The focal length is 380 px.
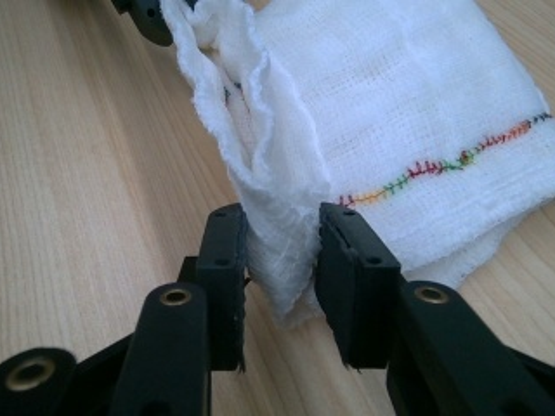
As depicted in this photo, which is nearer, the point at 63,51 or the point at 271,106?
the point at 271,106

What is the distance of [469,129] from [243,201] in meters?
0.092

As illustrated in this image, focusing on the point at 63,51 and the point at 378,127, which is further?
the point at 63,51

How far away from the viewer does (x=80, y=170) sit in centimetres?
14.6

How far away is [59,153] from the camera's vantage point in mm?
150

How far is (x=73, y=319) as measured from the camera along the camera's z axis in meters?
0.119

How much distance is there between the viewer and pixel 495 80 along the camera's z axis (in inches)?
5.69

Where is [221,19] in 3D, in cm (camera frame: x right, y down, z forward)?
(-1.9, -6.4, 12.6)

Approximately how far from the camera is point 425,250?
12.3 centimetres

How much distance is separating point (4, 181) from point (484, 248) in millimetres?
182

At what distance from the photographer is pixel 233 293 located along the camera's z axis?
71 millimetres

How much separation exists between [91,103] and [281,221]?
12.0cm

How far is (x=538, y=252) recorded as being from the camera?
0.145 meters

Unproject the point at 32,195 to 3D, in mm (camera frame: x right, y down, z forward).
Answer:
(-95, -5, 139)

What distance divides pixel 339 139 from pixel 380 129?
15 millimetres

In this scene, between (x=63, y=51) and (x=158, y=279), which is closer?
(x=158, y=279)

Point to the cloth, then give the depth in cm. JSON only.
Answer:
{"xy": [404, 104], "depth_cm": 13.8}

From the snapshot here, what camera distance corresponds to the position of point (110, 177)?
146mm
